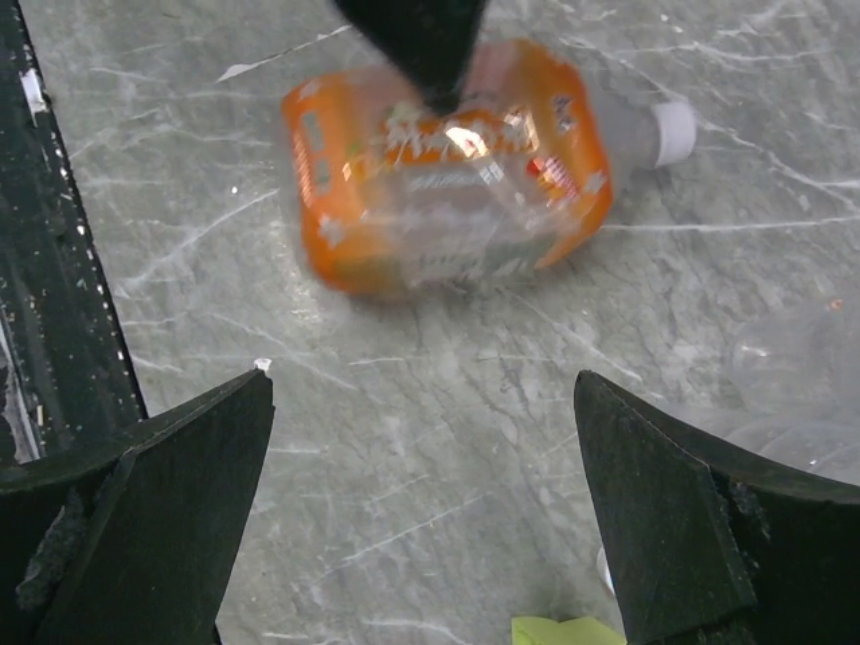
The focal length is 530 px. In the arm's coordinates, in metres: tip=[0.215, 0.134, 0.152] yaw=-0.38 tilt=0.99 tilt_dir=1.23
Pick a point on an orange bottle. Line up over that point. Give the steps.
Orange bottle: pixel (444, 161)
Going straight down, the gripper lands at: (445, 384)
Gap right in the picture ≈ 0.002 m
Gap up in the picture ≈ 0.097 m
Picture right, in the arm's axes = (cos(yaw), sin(yaw)) = (cos(-0.38), sin(-0.38)) = (0.929, -0.371)
Picture up, in the arm's axes = (-sin(yaw), cos(yaw)) = (0.371, 0.929)
Move = gap right × picture right + gap up × picture up = 0.002 × (0.929, -0.371) + 0.097 × (0.371, 0.929) = (0.038, 0.089) m
Target = tip + move = (0.215, 0.134) + (0.038, 0.089) = (0.253, 0.223) m
Distance to move = √(0.038² + 0.089²) = 0.097 m
Lined up already (within 0.02 m)? 0.097 ≥ 0.02, so no
